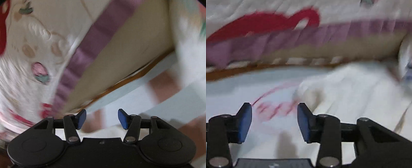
the white fleece garment seen at <354, 92> z-depth: 12.8 inches
the purple frill seen at <296, 34> depth from viewpoint: 12.5 inches
range to the surface at <291, 17>: 11.1 inches
dist the purple frill seen at <296, 34> to the white fleece garment seen at <354, 92>: 5.6 inches
